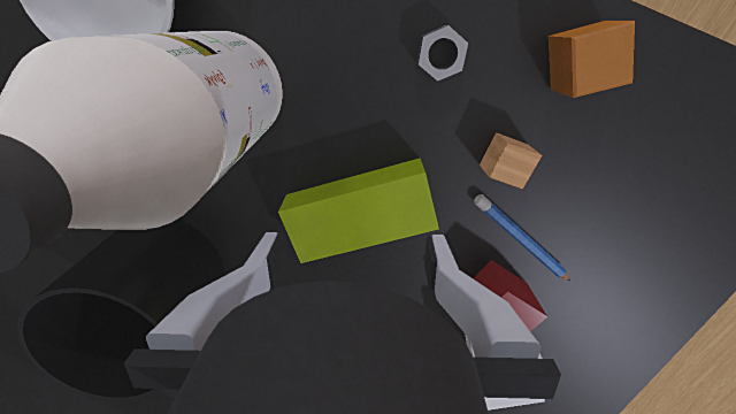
* **which farther the cube at (592,58) or the pencil at (520,236):** the pencil
* **camera depth of the bottle at (124,130):** 10.7 centimeters
* **the bottle at (124,130) to the pencil at (520,236) straight line:** 24.9 centimeters
* **the nut at (455,58) depth (from camera):** 22.0 centimeters
* **farther from lens, the point at (288,100) or the point at (561,221):** the point at (561,221)
* **depth reading for the block at (359,212):** 24.5 centimeters
* **closest to lens, the point at (406,53) or the point at (696,237):** the point at (406,53)
